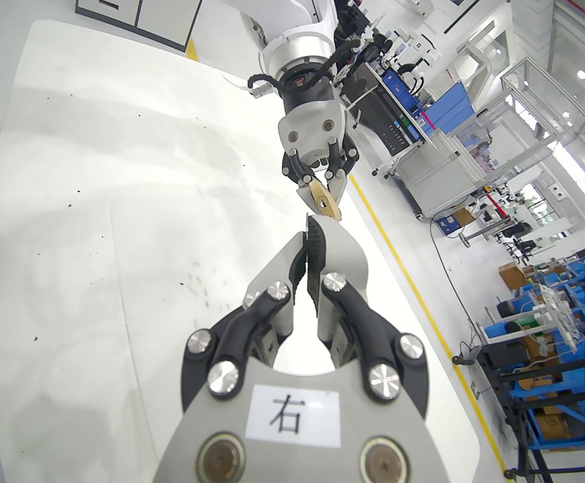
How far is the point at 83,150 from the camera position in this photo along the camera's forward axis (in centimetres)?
25.5

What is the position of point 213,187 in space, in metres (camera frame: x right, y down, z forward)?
(-0.129, -0.072, 0.341)

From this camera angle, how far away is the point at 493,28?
156.10 inches

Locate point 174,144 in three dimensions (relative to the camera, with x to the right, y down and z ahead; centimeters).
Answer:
(-19.3, -14.3, 34.0)

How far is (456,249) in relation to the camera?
336.5cm

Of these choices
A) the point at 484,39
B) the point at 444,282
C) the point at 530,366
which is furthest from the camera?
the point at 484,39

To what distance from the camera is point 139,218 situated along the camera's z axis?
25.5 cm

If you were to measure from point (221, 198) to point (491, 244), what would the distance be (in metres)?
6.474

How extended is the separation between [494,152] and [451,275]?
166.6 centimetres

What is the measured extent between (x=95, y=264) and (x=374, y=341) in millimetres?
268

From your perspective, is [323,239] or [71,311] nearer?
[323,239]

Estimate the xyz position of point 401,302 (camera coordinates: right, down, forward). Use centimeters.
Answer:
(23.0, 14.8, 47.4)

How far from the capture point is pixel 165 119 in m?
0.356

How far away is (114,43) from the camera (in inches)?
14.83

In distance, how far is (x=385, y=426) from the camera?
0.161 ft

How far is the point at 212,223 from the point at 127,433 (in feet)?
0.766

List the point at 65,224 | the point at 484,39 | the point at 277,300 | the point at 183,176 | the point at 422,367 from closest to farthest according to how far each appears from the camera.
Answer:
the point at 422,367 → the point at 277,300 → the point at 65,224 → the point at 183,176 → the point at 484,39

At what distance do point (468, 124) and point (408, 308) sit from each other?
3384 mm

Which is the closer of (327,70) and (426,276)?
(327,70)

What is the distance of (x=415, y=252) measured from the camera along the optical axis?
8.224 feet

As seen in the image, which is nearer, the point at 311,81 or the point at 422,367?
the point at 422,367

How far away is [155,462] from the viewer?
162 mm

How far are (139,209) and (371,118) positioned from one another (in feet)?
12.038
